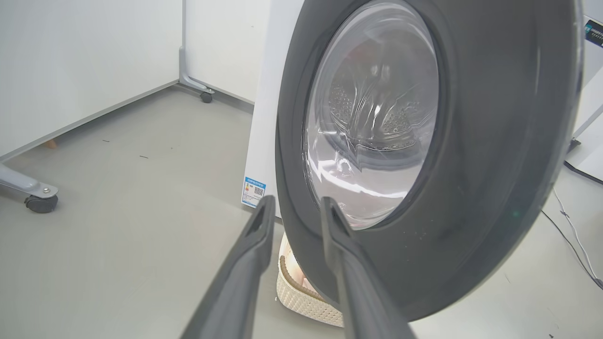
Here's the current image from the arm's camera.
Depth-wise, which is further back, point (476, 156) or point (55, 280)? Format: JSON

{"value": "point (55, 280)"}

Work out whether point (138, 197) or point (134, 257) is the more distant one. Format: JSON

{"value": "point (138, 197)"}

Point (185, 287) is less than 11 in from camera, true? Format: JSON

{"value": false}

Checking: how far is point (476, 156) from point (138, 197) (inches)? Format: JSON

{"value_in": 27.3}

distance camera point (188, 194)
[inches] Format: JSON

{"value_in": 25.8}

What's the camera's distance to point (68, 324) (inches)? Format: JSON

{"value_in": 14.3}

